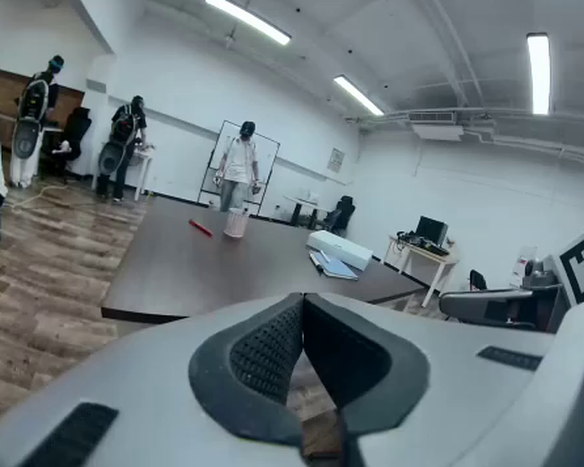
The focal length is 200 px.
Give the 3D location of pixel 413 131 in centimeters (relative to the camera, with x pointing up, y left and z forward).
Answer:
(227.4, -281.3, 368.5)

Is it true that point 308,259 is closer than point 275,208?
Yes

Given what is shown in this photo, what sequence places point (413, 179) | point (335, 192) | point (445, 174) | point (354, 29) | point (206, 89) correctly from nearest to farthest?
1. point (354, 29)
2. point (206, 89)
3. point (445, 174)
4. point (413, 179)
5. point (335, 192)

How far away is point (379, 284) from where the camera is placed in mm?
798

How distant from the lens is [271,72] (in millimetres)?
3133

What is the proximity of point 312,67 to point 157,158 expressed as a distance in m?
3.336

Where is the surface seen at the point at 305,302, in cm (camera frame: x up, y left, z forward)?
(-3.7, -0.7, 10.6)

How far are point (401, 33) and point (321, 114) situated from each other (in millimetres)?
2550

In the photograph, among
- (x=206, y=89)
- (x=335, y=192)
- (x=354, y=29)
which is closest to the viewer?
(x=354, y=29)

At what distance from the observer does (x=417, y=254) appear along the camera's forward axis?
3469mm

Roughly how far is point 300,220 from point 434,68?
385.1 centimetres

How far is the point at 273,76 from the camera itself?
10.431ft

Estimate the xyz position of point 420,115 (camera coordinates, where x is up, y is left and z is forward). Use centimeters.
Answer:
(206.0, -235.5, 275.0)

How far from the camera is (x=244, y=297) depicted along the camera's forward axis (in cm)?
46.0

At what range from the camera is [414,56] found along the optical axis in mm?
1897

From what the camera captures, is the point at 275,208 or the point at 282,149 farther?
the point at 275,208

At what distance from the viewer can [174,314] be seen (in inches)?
12.97

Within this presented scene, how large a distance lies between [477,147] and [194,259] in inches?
181.08

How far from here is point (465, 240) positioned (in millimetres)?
2816

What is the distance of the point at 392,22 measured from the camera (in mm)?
1461

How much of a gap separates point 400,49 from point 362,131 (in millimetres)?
2885

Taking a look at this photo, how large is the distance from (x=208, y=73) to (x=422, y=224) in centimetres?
458.8

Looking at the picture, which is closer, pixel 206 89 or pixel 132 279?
pixel 132 279
